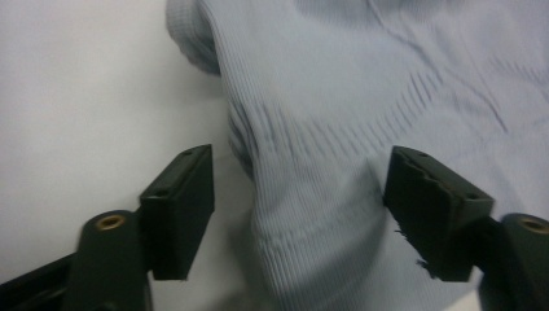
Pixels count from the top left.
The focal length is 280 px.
(1) When you look at this picture and think about how far things are from the camera, which would you say is nearer, the point at 18,274 or the point at 146,232?
Solution: The point at 146,232.
(2) When you look at this picture and think about how far things are from the camera, which would you say is nearer, the point at 134,162 or the point at 126,236?
Solution: The point at 126,236.
(3) When you look at this picture and think about how far things are from the camera, which would you say is nearer, the point at 78,206 or the point at 465,253?
Solution: The point at 465,253.
(4) What depth does the camera see the point at 180,193 at?
Solution: 72 mm.
